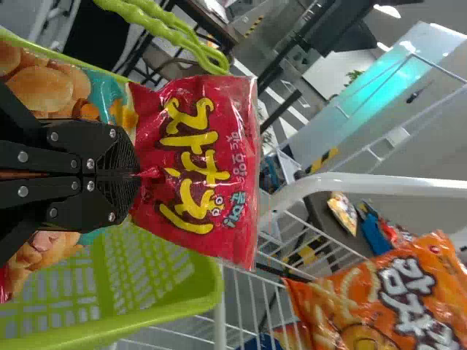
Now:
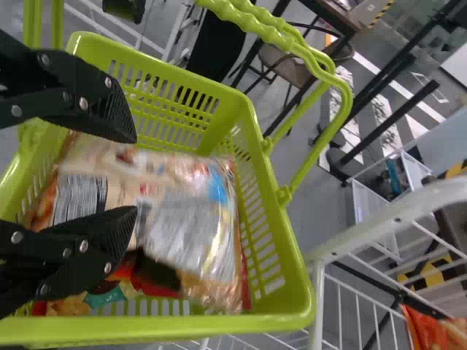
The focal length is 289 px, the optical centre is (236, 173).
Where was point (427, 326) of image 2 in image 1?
[300, 289]
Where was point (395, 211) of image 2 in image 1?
[275, 203]
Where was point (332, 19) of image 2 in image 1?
[212, 29]
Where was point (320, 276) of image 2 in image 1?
[220, 264]
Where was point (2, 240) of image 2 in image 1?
on the gripper
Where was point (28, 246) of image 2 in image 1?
on the gripper
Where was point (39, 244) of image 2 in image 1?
on the gripper
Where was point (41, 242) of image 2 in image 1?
on the gripper
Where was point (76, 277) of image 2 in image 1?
on the gripper
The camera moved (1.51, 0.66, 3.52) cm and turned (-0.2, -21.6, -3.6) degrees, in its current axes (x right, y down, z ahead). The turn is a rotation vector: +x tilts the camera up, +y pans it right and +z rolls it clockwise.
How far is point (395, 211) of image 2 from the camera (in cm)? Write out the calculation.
Match in image 1: (275, 203)
Lens distortion: small
Without the rotation = (275, 203) rotated by (0.2, 21.6, 3.6) degrees = (396, 212)
Shift in x = 396 − 395 = 1 px, too small to triangulate
Depth by eye ≈ 23.7 cm
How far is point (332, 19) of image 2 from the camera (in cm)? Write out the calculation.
Match in image 1: (212, 29)
Lens distortion: small
Without the rotation = (212, 29) rotated by (0.2, 21.6, 3.6) degrees = (333, 23)
Shift in y = 23 − 19 = 4 px, too small to triangulate
Depth by eye ≈ 116.6 cm
